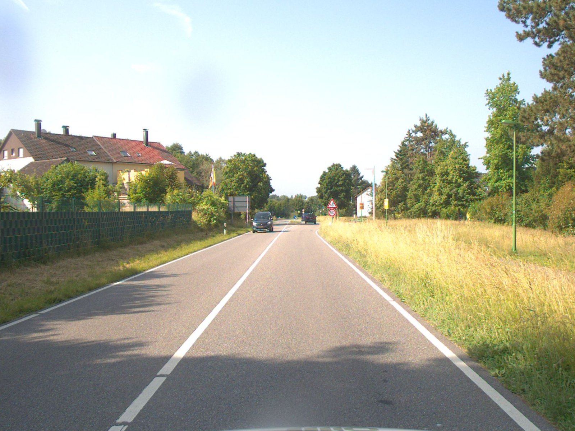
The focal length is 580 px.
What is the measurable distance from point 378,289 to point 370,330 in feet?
14.5

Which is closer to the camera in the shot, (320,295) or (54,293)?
(320,295)

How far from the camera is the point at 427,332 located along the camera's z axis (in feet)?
25.6

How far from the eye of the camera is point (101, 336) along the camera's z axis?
7706 millimetres

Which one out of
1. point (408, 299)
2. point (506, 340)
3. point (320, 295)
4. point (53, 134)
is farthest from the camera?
point (53, 134)

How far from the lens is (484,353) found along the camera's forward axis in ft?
20.5

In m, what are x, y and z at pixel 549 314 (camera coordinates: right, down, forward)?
(2.43, 0.87, 5.32)

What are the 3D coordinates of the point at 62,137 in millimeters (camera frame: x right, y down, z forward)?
(-28948, -9613, 75350)

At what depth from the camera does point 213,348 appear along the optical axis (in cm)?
678

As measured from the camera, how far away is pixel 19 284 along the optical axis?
506 inches

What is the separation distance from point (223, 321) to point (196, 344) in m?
1.44

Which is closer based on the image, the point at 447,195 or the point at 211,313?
the point at 211,313

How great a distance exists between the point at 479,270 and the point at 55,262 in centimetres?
1309

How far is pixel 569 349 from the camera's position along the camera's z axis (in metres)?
5.30

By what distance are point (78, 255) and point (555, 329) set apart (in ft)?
55.3

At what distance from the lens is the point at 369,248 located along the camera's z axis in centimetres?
1880

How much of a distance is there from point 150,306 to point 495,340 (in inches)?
237

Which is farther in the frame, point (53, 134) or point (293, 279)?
point (53, 134)

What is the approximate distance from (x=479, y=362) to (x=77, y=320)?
19.7 feet

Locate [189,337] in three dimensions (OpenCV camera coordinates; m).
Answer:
(-1.24, 1.47, 7.39)

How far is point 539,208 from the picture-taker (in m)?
36.4

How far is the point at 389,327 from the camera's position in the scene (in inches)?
316

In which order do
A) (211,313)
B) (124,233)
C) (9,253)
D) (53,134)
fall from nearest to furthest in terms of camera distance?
(211,313), (9,253), (124,233), (53,134)
